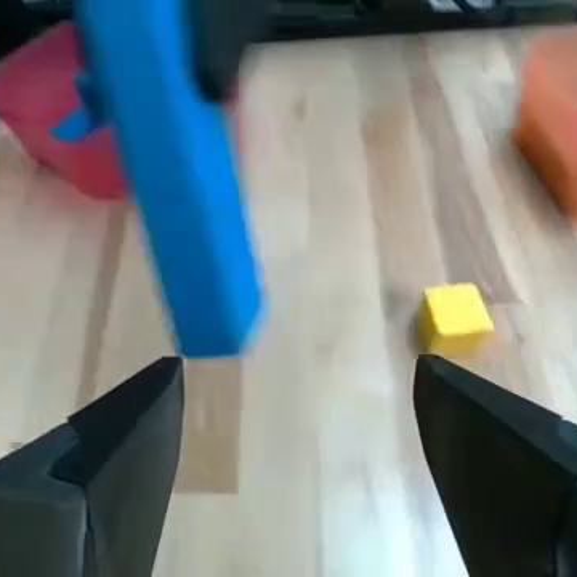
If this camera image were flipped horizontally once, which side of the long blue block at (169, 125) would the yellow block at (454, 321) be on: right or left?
left
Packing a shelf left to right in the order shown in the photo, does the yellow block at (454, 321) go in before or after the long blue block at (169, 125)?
after
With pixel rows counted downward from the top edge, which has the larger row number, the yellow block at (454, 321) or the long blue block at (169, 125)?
the yellow block
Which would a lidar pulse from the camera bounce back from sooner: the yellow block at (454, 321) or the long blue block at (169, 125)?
the long blue block
